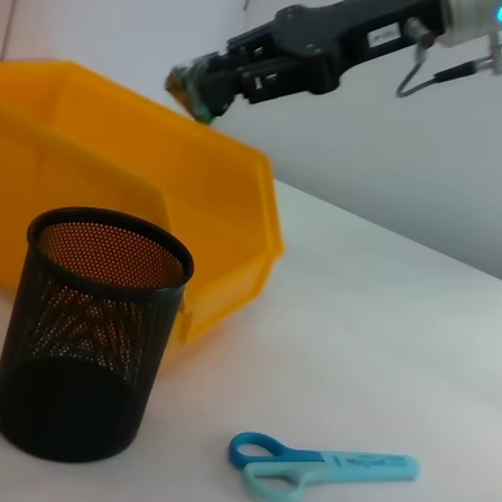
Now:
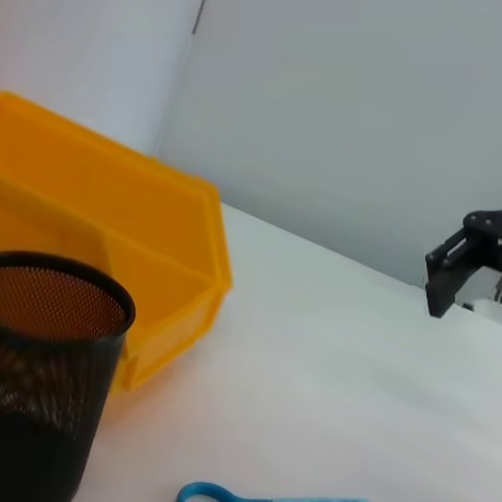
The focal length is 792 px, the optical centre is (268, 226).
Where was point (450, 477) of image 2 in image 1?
[494, 441]
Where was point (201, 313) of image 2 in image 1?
[253, 275]
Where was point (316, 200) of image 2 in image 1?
[366, 172]
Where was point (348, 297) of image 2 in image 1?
[397, 268]
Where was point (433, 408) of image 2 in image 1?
[479, 376]
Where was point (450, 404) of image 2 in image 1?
[496, 373]
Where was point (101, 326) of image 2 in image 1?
[159, 280]
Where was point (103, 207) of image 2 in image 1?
[160, 172]
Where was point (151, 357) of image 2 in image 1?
[206, 314]
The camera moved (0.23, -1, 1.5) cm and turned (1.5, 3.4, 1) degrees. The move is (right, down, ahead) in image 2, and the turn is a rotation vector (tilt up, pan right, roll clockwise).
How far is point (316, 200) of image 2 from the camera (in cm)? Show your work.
In image 1: (366, 172)
Lens distortion: small
Corrected for the turn = (366, 172) rotated by (-1.5, -3.4, -1) degrees = (318, 192)
Shift in y = 192 - 200 = -8 px, too small to triangulate
Estimated depth: about 88.6 cm
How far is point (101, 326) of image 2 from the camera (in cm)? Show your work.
In image 1: (159, 280)
Lens distortion: small
Corrected for the turn = (159, 280) rotated by (-1.5, -3.4, -1) degrees = (112, 304)
Shift in y = 304 - 326 = -22 px
Pixels from centre = 304 - 226 = 78 px
Depth = (focal length * move down - pixels from centre * move ahead) / shift = (792 * (-1) - 78 * 1.5) / (-22) = (-792 - 117) / (-22) = -909 / (-22) = 41.3 cm
